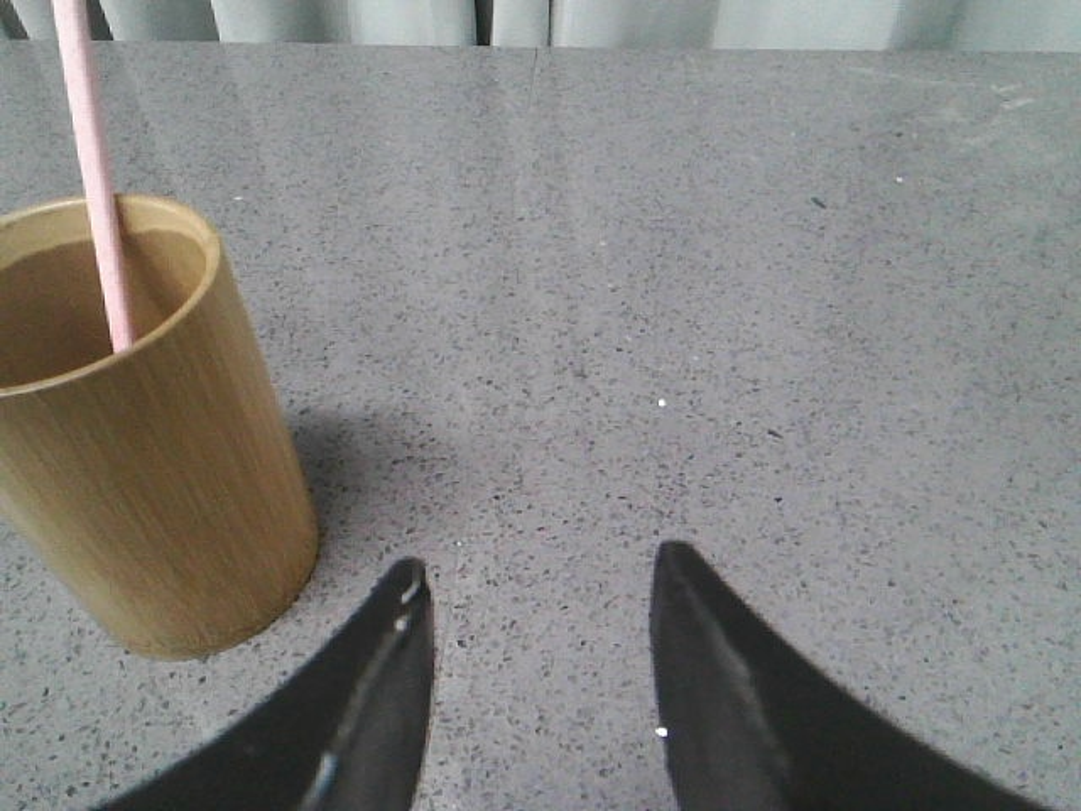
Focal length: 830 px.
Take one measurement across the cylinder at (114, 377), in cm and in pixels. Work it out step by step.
Actual size ≈ 14.8 cm
Endpoints: (57, 201), (204, 656)
Size in the image = √((204 − 57)² + (656 − 201)²) = 478 px
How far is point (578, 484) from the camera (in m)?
0.325
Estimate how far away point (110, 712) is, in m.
0.265
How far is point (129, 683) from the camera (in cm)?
27.2
